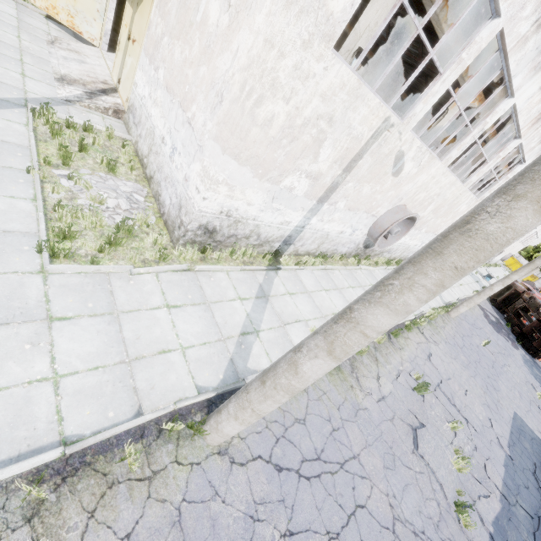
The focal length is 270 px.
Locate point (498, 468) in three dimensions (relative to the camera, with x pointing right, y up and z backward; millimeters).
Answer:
(7349, -6395, -8727)

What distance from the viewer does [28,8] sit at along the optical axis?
39.1 feet

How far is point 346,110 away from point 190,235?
4.71 meters

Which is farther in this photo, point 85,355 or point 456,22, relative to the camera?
point 456,22

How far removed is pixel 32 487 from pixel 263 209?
258 inches

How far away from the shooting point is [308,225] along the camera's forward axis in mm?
9234

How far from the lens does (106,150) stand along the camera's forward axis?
8320 mm

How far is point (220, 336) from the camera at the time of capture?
20.2 ft

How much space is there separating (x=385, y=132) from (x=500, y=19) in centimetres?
308

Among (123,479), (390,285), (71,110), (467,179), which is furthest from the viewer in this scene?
(467,179)

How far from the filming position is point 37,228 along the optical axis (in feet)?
17.7

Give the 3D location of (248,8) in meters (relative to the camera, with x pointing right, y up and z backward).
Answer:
(-0.39, 4.79, -4.95)

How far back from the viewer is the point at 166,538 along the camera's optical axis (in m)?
3.56

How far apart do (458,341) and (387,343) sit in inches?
281

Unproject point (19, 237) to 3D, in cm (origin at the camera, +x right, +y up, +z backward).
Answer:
(-472, 61, -509)

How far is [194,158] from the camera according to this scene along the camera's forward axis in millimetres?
6371

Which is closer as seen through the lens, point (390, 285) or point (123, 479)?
point (390, 285)

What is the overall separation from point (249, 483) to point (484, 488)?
7.55 m

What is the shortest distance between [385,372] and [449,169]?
8.71 meters

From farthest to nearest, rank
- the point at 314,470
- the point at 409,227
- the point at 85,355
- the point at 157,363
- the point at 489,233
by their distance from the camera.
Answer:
the point at 409,227
the point at 314,470
the point at 157,363
the point at 85,355
the point at 489,233

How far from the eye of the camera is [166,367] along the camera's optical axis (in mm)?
4996

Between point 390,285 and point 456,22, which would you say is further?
point 456,22

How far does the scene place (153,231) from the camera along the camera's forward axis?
23.5ft
